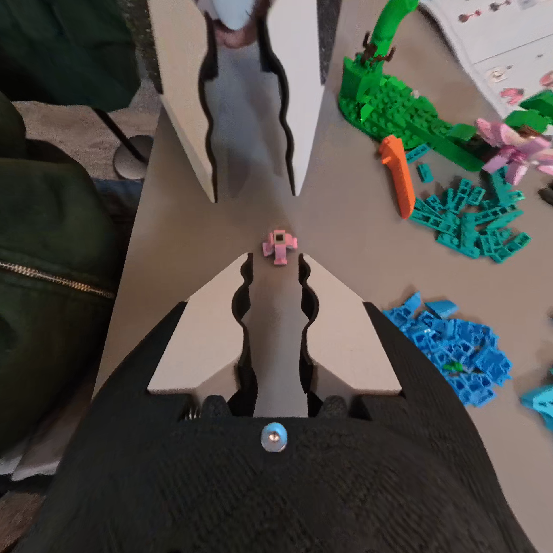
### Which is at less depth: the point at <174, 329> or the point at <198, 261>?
Pretty sure it's the point at <174, 329>.

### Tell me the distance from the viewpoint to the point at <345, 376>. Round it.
The depth is 7 centimeters.

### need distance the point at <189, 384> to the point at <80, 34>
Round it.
Best guess: 29 centimeters.

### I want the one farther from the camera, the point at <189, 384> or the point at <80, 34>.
Looks like the point at <80, 34>.

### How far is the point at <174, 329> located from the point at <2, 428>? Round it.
My estimate is 23 centimeters.

